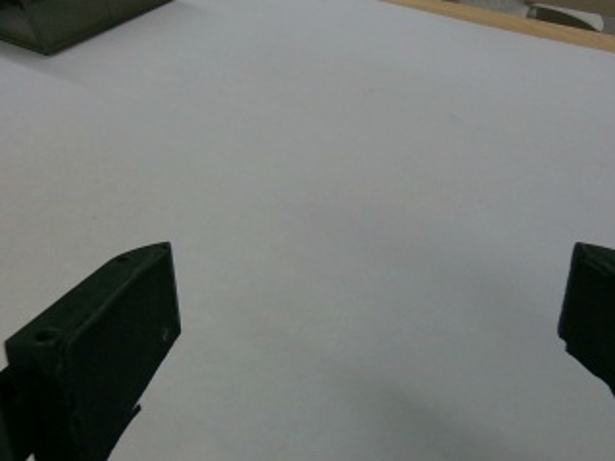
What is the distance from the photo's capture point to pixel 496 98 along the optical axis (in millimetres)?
261

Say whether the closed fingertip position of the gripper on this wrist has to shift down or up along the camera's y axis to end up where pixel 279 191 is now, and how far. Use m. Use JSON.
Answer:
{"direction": "up", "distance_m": 0.026}

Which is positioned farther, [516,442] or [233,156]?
[233,156]

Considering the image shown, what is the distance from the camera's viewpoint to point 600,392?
0.135 meters

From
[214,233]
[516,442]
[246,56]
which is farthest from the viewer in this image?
[246,56]

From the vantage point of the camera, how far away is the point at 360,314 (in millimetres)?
159

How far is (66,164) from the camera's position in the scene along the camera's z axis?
226mm

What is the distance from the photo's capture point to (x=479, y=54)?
0.302 meters

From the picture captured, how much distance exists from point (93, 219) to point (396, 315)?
143 mm

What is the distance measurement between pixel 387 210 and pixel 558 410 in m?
0.104

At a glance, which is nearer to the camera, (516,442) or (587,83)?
(516,442)

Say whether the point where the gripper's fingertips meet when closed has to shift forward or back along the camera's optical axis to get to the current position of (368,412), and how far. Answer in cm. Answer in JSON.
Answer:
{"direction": "forward", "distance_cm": 2.3}

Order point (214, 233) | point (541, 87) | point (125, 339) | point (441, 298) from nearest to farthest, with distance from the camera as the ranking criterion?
point (125, 339) → point (441, 298) → point (214, 233) → point (541, 87)

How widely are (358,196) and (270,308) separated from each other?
2.87 inches

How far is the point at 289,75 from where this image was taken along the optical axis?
0.935ft

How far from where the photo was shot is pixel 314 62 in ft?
0.975

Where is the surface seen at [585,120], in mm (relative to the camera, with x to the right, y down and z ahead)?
(168, -67, 242)

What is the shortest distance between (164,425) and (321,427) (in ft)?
0.164

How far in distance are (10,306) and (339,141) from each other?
16.8 cm

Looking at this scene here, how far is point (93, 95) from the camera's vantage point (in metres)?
0.274

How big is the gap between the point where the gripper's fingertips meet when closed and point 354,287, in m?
0.058

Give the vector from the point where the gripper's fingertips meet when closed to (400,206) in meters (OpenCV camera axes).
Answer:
(0.030, -0.018, 0.086)

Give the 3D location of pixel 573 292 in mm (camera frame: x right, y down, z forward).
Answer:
(53, 13, 81)

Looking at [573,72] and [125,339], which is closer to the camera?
[125,339]

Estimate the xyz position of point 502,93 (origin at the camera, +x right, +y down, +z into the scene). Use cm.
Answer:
(12.8, -9.0, 26.5)

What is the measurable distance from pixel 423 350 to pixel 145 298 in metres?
0.104

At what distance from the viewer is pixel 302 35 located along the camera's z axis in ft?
1.078
